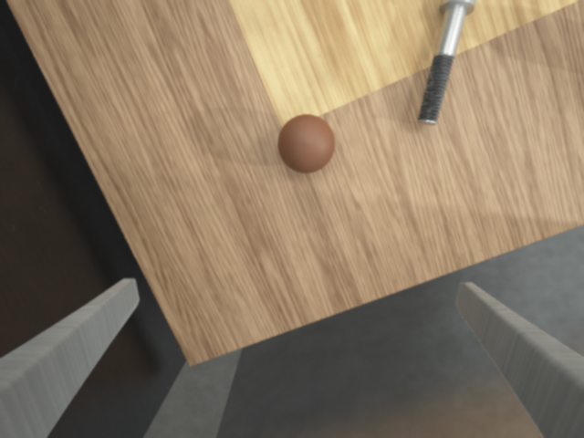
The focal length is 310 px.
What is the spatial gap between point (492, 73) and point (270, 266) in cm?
31.2

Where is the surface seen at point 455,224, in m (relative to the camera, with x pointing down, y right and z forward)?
(0.006, 0.183, 0.347)

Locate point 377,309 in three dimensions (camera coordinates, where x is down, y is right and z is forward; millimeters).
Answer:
(158, 149, 541)

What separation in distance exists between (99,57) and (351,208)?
309 mm

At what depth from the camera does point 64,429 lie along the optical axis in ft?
0.777

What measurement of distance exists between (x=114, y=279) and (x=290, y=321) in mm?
207

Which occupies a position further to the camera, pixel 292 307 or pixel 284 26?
pixel 292 307

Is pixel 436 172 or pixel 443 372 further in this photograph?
pixel 443 372

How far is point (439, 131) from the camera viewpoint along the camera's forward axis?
33.0cm

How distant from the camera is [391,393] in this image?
14.16 inches

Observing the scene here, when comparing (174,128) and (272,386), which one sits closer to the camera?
(174,128)

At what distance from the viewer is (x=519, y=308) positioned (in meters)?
0.411

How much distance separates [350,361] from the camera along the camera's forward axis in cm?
43.9

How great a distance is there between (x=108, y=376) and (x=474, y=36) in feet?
1.609

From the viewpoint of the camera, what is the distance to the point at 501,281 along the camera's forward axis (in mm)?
482

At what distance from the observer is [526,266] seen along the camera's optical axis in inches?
19.38

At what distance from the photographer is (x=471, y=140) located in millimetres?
331
